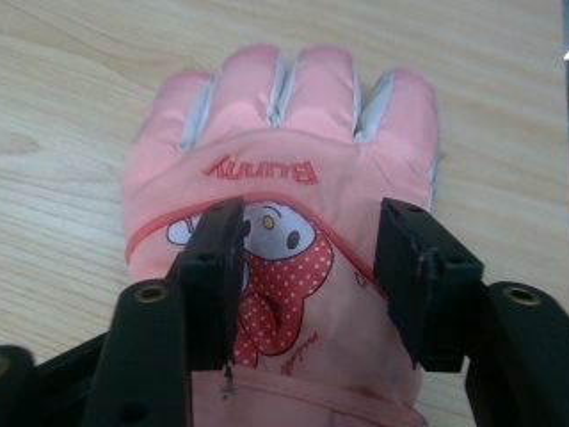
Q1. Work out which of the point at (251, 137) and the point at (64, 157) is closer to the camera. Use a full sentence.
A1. Comparing the point at (251, 137) and the point at (64, 157), the smaller distance from the camera belongs to the point at (251, 137).

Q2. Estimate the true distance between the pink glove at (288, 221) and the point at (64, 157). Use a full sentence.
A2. The distance of the pink glove at (288, 221) from the point at (64, 157) is about 0.113 meters.

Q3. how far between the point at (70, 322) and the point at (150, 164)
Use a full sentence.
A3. Between the point at (70, 322) and the point at (150, 164), the distance is 0.060 meters.

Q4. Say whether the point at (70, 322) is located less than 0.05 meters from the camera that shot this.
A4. No

